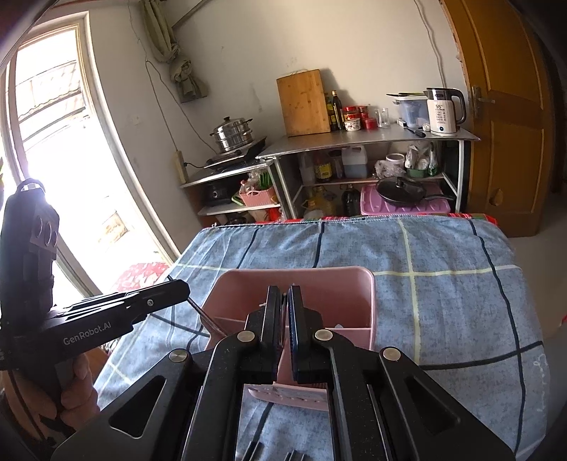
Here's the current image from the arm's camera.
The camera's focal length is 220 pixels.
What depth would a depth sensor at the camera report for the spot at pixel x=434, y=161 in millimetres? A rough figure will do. 1065 mm
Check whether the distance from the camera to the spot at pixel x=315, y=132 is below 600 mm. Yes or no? No
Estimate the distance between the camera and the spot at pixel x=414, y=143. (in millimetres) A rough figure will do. 1054 mm
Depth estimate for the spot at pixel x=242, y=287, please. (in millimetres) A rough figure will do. 218 mm
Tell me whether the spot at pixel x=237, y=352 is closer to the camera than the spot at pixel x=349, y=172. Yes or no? Yes
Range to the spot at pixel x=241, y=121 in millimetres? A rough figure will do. 1233 mm
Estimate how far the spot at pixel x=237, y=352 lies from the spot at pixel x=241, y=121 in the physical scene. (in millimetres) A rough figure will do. 1426 mm
